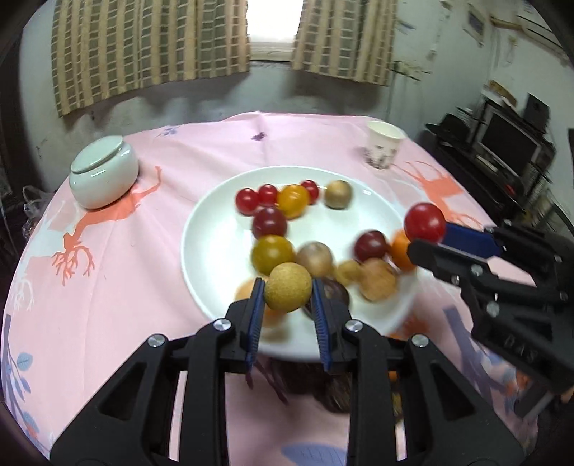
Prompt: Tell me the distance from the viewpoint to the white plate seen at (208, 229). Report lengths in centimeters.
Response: 23.8 cm

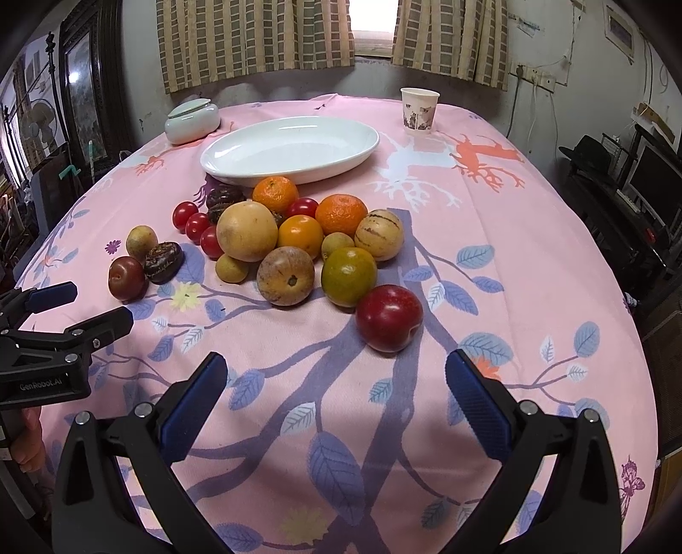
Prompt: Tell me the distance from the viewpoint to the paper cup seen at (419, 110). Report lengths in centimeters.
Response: 38.0 cm

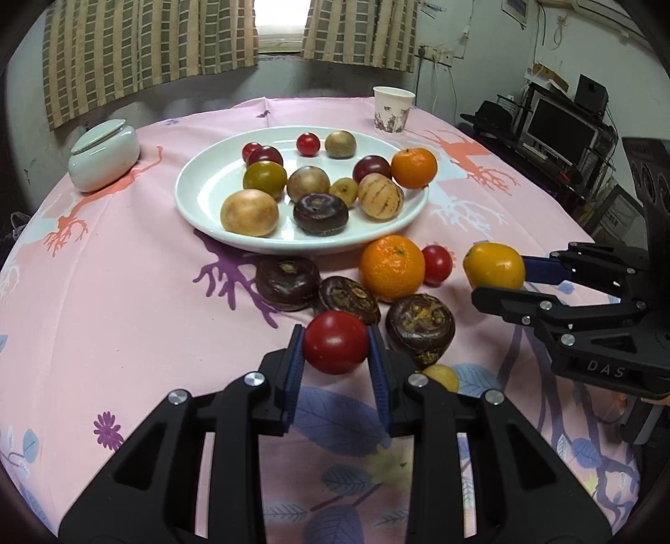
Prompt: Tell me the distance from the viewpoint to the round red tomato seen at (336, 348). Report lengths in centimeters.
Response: 10.1 cm

